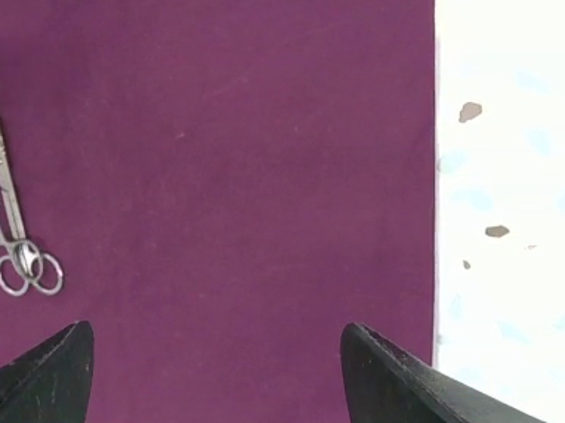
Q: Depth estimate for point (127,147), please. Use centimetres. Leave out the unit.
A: 32.7
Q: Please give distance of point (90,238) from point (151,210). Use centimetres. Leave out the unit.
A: 4.7
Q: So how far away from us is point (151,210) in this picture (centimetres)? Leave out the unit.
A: 33.1
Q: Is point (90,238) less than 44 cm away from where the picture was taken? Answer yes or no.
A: yes
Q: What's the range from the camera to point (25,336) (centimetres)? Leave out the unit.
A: 37.3
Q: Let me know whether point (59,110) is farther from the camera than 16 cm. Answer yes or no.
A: yes
